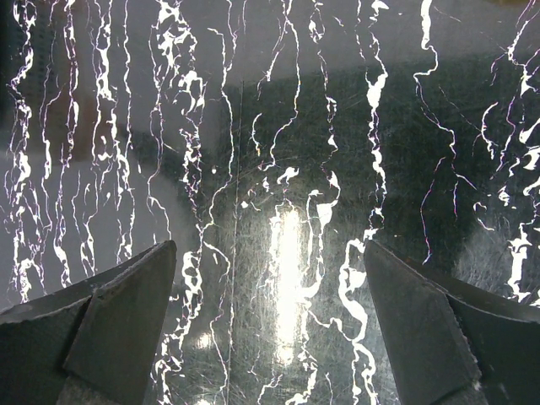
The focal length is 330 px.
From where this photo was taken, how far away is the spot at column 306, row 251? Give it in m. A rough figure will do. Around 0.30m.
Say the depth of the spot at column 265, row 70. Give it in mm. It's about 311mm away.
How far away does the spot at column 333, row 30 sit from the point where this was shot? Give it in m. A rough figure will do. It's roughly 0.28m from the lens.
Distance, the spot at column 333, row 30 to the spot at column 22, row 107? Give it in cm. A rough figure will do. That's roughly 45cm.
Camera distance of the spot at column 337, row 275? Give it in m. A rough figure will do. 0.29m from the camera.
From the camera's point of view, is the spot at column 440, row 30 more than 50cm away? No
